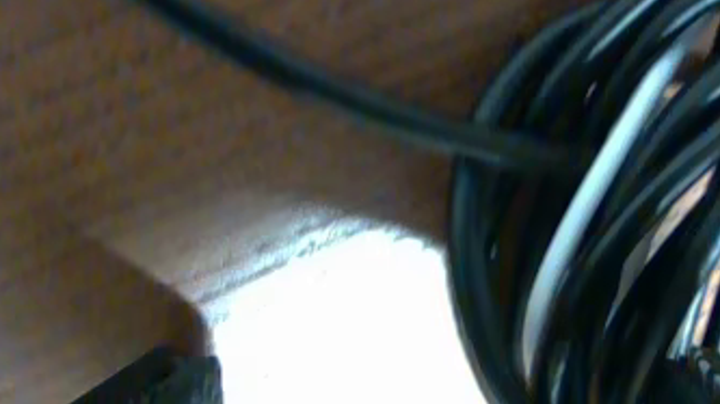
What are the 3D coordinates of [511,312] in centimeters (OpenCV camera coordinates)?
(1.9, 1.4, 8.8)

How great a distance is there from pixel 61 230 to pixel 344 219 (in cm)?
3.5

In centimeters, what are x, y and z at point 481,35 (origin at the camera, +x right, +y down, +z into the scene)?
(1.6, -2.2, 9.1)

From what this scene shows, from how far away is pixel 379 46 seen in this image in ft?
0.29

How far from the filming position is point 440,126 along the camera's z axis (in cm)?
8.6

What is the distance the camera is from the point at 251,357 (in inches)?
4.10

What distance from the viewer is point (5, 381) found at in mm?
98

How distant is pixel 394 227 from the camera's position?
0.329ft

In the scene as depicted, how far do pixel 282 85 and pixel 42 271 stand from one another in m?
0.04

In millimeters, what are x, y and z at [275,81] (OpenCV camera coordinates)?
(-10, -15, 87)

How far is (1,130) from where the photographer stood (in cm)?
8.4

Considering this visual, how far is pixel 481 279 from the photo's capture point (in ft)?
0.28

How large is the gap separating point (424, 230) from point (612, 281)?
0.03 metres

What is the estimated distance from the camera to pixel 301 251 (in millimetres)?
99

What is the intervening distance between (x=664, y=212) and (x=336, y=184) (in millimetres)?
42

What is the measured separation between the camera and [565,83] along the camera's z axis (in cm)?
8.4

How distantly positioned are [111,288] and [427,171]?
1.73 inches

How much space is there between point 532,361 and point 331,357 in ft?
0.11
